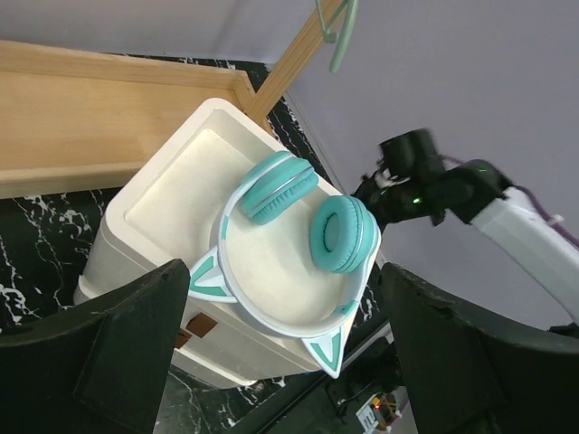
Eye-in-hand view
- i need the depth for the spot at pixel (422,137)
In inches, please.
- The spot at pixel (422,137) lies at roughly 18.8 inches from the camera.
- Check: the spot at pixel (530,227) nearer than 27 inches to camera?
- yes
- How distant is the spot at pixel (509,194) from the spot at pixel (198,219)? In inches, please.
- The real-world distance between the spot at pixel (198,219) and the spot at pixel (509,194) is approximately 14.0 inches.
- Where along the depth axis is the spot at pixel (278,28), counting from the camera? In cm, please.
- The spot at pixel (278,28) sits 87.1 centimetres from the camera.
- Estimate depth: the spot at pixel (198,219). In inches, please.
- In camera coordinates, the spot at pixel (198,219) has a depth of 14.1 inches.
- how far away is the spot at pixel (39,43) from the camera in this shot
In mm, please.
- The camera is separated from the spot at pixel (39,43) by 600 millimetres.
